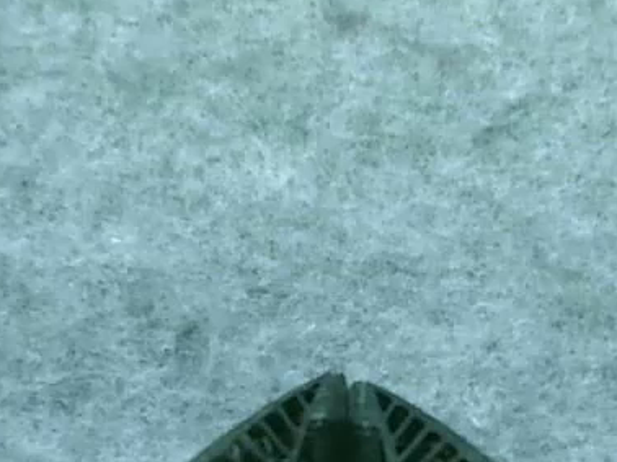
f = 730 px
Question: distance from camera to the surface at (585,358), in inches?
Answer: 5.4 inches

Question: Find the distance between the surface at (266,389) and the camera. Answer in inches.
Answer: 5.7 inches

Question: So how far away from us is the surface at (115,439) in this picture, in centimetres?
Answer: 14.6 centimetres

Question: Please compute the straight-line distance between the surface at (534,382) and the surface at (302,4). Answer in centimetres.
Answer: 9.1 centimetres

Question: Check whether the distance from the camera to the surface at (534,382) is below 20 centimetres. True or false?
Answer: True

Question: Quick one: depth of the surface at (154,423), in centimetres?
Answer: 14.6 centimetres

